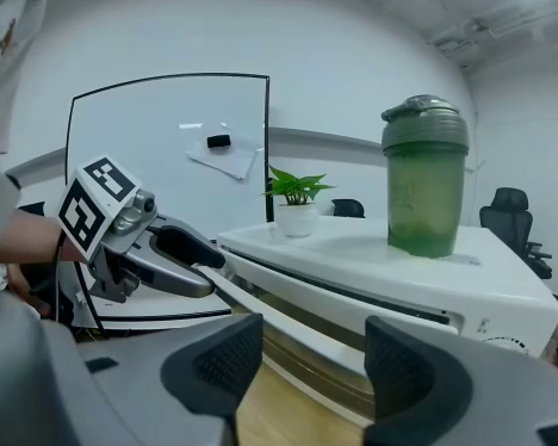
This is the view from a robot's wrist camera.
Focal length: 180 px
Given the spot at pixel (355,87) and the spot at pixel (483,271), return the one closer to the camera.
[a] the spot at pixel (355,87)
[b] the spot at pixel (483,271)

b

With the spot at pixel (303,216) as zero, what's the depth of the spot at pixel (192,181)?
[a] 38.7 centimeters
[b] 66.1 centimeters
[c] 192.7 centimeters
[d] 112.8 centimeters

b

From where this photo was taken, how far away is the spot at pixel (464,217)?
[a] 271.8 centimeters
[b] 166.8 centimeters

b

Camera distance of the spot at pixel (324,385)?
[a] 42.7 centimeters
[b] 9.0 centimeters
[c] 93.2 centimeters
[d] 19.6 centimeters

d

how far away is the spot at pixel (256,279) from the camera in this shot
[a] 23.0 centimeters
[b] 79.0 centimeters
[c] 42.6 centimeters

a

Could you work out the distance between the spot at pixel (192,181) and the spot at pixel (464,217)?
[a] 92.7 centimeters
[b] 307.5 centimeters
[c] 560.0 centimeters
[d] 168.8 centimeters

b

